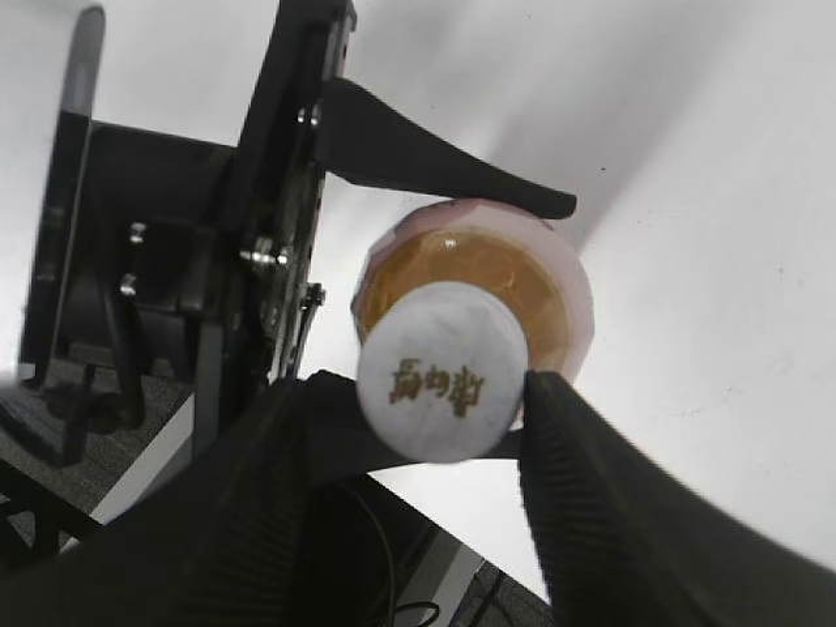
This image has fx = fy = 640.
### In 3D, how far are the fingertips from the white cap @ (444,371), in centimetres?
1.8

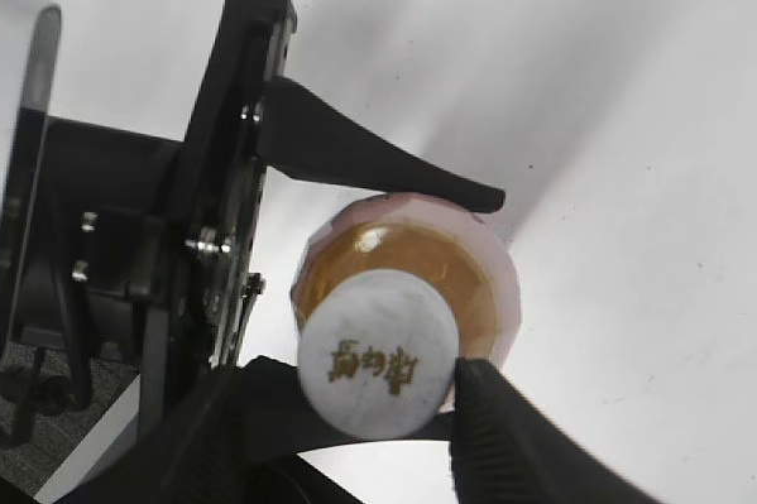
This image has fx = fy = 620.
### In 3D, how far are the fingertips from the cap @ (378,351), in centimetres?
1.6

